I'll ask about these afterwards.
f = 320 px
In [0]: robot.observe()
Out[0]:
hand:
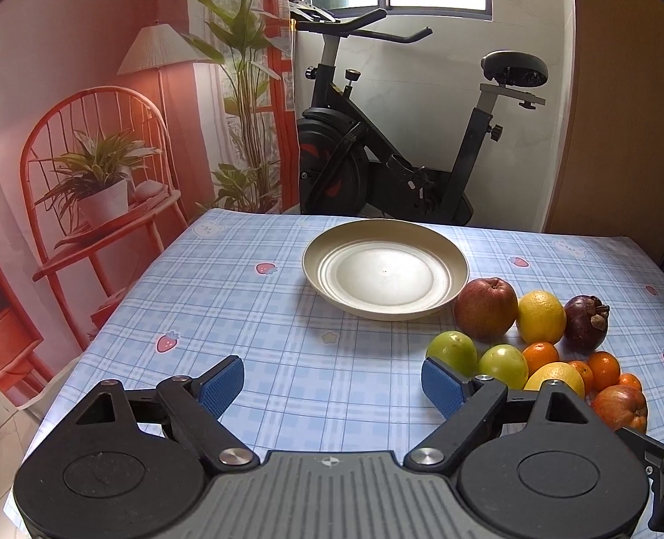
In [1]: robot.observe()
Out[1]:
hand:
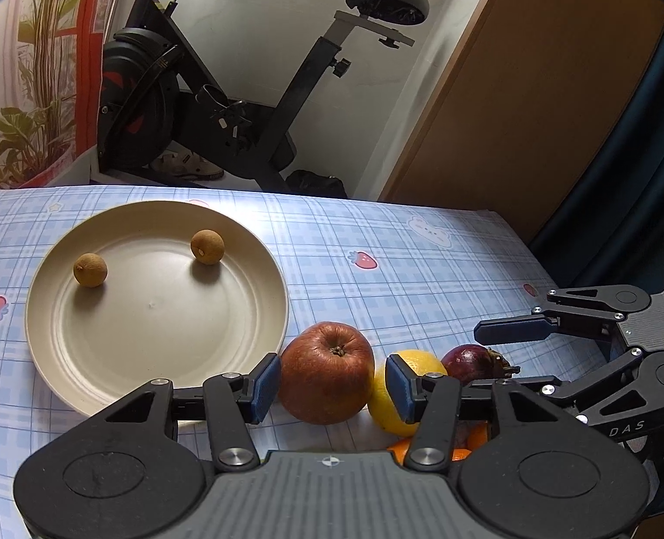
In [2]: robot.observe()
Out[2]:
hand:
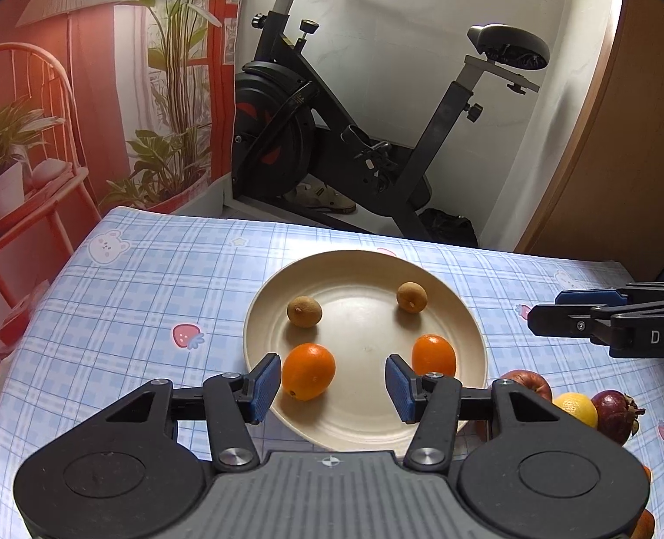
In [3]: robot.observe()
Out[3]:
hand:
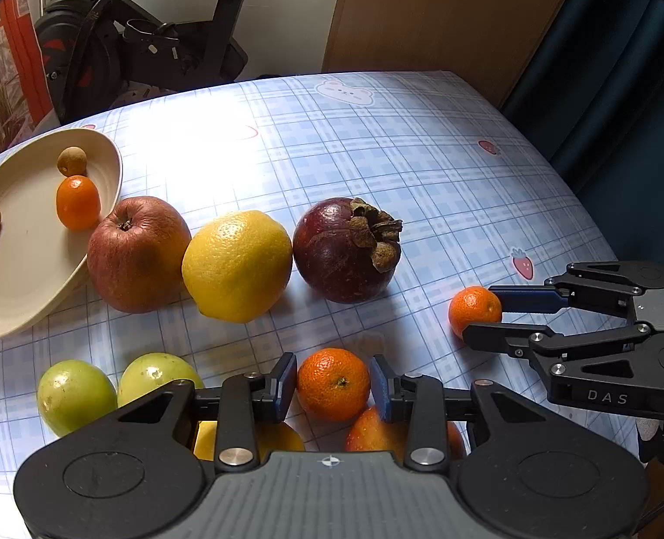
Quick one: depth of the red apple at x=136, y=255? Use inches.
5.3

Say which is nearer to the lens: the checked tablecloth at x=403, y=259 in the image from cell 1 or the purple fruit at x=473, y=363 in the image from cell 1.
purple fruit

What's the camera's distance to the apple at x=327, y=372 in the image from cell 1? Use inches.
6.6

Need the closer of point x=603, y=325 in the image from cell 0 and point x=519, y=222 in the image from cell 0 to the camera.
point x=603, y=325 in the image from cell 0

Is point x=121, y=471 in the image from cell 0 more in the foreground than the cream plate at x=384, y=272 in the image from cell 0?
Yes.

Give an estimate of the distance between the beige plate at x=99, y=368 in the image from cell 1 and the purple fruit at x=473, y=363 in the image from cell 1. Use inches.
10.1

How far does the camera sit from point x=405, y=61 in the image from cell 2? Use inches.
37.1

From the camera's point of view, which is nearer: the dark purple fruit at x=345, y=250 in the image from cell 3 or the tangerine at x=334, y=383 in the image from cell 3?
tangerine

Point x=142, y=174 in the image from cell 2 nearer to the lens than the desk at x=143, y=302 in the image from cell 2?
No.

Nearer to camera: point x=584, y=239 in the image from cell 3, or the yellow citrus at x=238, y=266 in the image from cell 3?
yellow citrus at x=238, y=266 in the image from cell 3

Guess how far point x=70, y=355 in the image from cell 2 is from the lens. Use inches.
8.3

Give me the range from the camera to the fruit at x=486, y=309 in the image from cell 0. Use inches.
10.8

